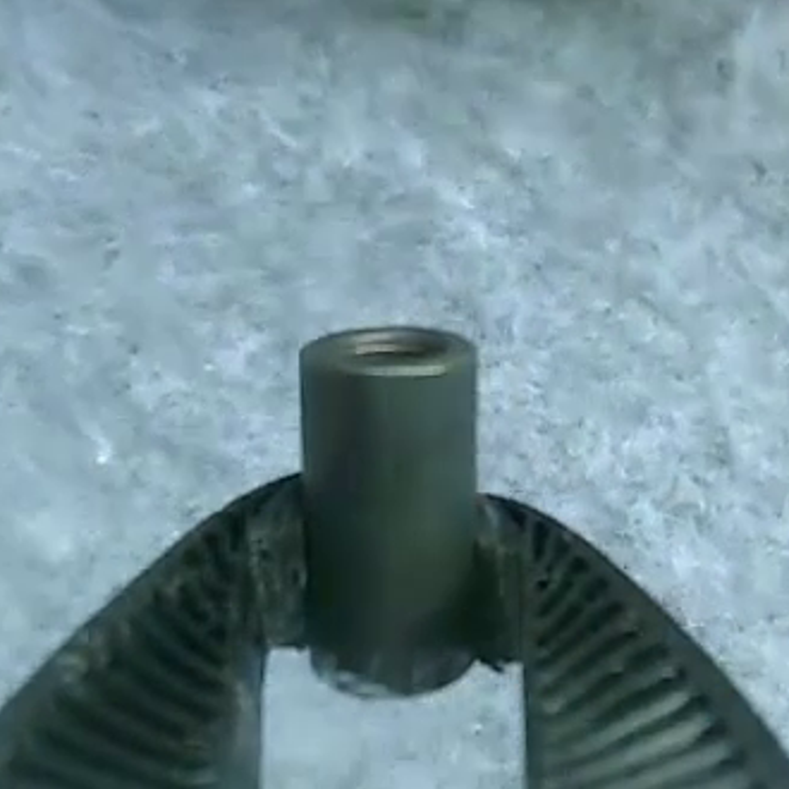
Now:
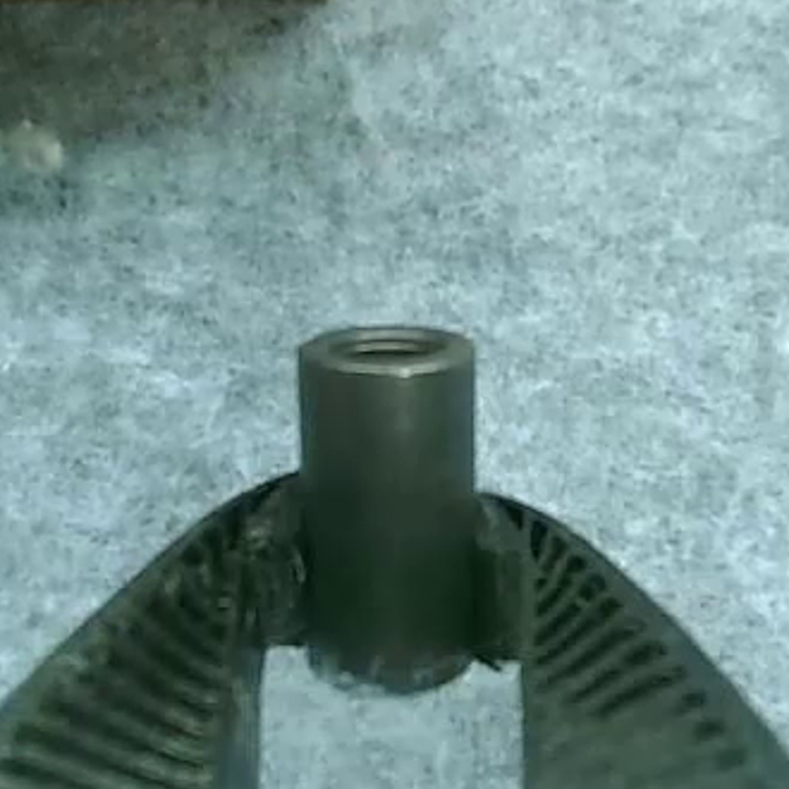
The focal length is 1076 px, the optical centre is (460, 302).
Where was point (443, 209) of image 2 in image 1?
[771, 173]
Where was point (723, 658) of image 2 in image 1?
out of view
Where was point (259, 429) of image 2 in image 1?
[545, 299]
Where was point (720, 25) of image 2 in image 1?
out of view
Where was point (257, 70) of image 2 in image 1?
out of view
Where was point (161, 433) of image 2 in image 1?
[461, 270]
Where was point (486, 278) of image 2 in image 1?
[780, 248]
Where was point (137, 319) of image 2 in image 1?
[475, 162]
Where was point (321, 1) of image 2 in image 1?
out of view
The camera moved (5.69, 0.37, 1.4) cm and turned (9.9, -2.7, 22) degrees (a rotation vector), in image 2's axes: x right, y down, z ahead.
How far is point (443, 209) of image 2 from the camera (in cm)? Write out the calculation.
Same point in image 1: (771, 173)
Lens distortion: small
Without the rotation = (771, 173) rotated by (-9.9, 2.7, -22) degrees = (784, 238)
Parallax in x = 784 - 443 = 341 px
Pixels from centre = 784 - 460 = 324 px
Depth = (focal length · move right - pixels from centre · move ahead) / parallax = (1076 · 5.69 - 324 · 1.4) / 341 = (6122.44 - 453.6) / 341 = 5668.84 / 341 = 16.6 cm
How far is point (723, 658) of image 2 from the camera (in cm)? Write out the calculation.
Same point in image 1: out of view, so can't triangulate
Depth ≈ 15.4 cm
